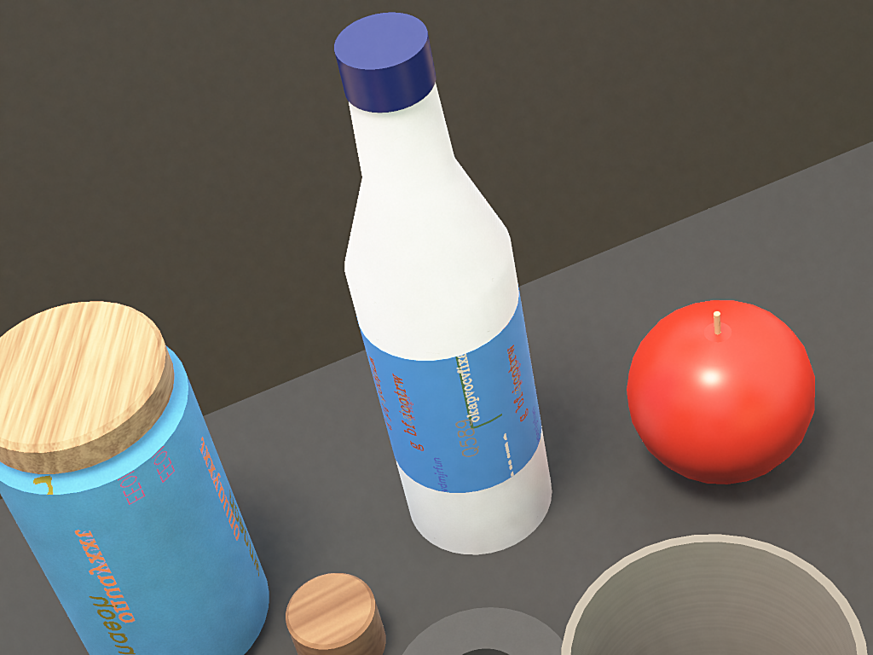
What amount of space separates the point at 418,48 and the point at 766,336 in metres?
0.199

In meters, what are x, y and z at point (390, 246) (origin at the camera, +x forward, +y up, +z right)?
(0.545, 0.027, -0.016)

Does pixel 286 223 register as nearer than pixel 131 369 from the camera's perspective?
No

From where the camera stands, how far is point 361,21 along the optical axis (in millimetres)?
518

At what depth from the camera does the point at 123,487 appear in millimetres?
538

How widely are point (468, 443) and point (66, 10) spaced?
0.502m

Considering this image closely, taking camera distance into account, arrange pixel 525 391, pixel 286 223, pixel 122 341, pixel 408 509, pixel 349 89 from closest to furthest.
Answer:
1. pixel 349 89
2. pixel 122 341
3. pixel 525 391
4. pixel 408 509
5. pixel 286 223

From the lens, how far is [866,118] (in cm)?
131.4

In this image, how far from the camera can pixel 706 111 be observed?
1.239 meters

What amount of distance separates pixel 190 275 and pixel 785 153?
494mm

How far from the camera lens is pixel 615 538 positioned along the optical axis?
2.117 ft

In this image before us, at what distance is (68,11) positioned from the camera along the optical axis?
0.979m

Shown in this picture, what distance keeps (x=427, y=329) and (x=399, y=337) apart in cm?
1.2

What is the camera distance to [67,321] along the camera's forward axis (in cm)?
56.2

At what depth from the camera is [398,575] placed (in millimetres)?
649

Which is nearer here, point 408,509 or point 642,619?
point 642,619

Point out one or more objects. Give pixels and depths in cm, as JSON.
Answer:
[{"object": "cylinder", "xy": [335, 617], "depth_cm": 60.8}]

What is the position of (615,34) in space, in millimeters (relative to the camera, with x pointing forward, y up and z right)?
(1156, 210, 128)
